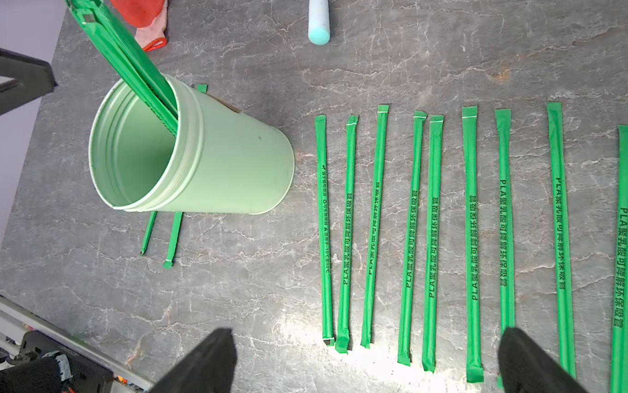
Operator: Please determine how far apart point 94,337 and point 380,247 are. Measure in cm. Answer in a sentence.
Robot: As the crow flies, point 94,337 to point 380,247 is 44.4 cm.
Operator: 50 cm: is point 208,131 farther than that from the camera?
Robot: No
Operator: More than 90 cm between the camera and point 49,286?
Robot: No
